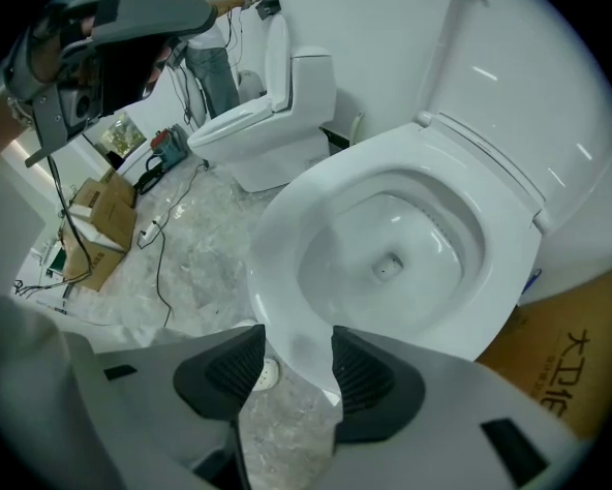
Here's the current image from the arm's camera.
Question: Tell me how far into the scene point (220, 345) sits, measured from the camera.
Answer: 64mm.

Question: Depth of point (280, 177) from the viewer?
Answer: 851mm.

Question: does point (389, 178) exceed 500mm in distance from the camera
(yes/no)
Answer: No.

Question: What is the depth value of point (434, 231)?
Answer: 322mm.

Question: Which one is more distant from the lens: point (345, 176) or point (156, 275)?
Answer: Point (156, 275).

Question: What distance is point (235, 186) from the camera at?
Answer: 974mm.

Question: What's the spatial distance between point (235, 186) and point (156, 275)?
Answer: 796mm.

Question: Between point (280, 177) and point (389, 178), what's the distance?
Answer: 710mm.

